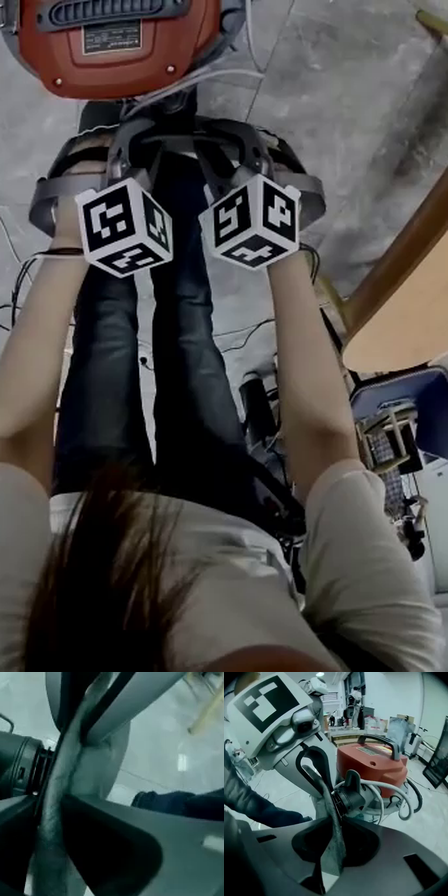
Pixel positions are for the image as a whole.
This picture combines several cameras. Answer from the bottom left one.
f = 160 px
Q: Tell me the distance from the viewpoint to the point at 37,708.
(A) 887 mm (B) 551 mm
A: (B) 551 mm
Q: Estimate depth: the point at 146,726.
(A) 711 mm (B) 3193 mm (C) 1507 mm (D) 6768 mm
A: (A) 711 mm
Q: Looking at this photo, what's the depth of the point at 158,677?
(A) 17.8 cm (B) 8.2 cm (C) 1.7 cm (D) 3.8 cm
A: (B) 8.2 cm
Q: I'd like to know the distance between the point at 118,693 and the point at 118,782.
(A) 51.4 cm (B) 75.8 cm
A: (A) 51.4 cm
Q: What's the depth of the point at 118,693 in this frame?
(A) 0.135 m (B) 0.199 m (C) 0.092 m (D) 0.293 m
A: (C) 0.092 m
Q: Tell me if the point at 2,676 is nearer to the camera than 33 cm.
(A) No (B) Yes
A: (A) No
